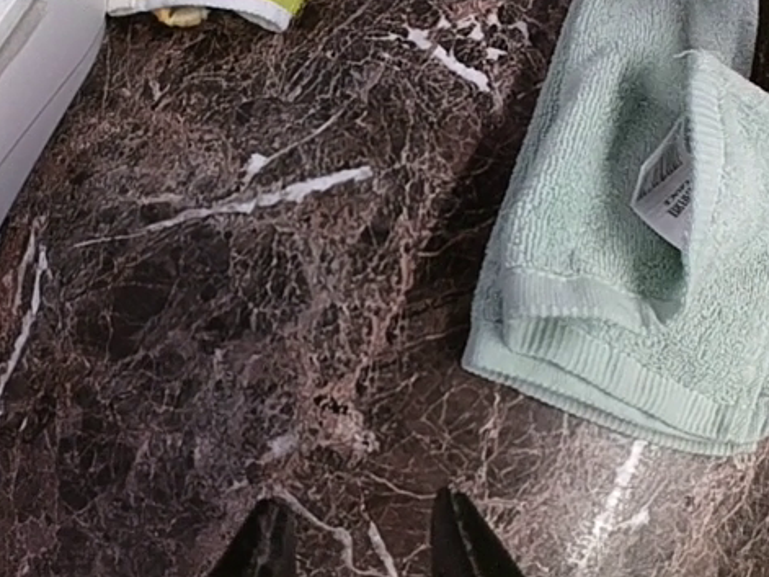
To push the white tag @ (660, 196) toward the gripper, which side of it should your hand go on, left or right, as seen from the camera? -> right
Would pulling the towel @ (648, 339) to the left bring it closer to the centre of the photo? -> yes
